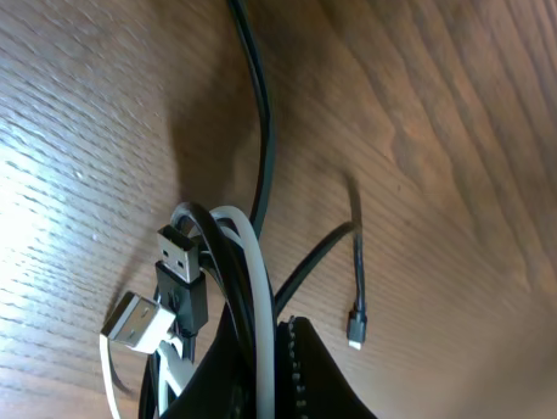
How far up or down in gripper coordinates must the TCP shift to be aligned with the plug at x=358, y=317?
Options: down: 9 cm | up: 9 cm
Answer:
down: 9 cm
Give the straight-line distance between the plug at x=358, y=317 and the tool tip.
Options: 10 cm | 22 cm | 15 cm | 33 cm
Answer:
15 cm
